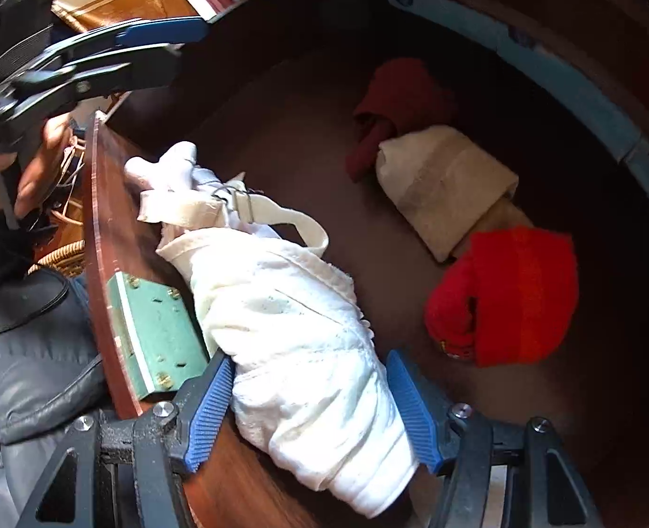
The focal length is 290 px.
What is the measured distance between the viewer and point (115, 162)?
0.15 metres

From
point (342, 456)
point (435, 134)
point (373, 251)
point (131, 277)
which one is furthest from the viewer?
point (373, 251)

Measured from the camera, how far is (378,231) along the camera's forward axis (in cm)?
16.1

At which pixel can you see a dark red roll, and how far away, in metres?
(397, 98), 0.133 metres

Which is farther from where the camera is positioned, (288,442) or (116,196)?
(116,196)

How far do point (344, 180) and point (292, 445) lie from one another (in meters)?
0.15

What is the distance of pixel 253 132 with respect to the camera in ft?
0.69

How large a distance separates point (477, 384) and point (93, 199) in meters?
0.21

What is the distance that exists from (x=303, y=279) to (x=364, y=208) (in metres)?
0.08

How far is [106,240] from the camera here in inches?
4.01

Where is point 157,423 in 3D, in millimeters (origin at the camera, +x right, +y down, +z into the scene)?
(-44, 42, 58)

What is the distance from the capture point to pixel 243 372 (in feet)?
0.30

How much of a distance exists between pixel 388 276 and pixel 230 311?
0.09 meters

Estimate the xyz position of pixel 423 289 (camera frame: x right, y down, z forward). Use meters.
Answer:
(0.052, 0.013, 0.145)

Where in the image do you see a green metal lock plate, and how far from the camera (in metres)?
(152, 334), 0.088 metres

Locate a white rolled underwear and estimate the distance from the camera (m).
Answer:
(308, 344), 0.090 m

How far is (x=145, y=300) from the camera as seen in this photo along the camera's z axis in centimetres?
9.6

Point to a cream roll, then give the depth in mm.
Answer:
(445, 188), 128 mm

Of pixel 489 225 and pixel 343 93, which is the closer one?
pixel 489 225

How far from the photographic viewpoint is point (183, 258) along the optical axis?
11.1cm

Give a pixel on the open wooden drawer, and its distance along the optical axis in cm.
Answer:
(105, 216), 11.0 cm

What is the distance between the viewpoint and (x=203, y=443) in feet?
0.21
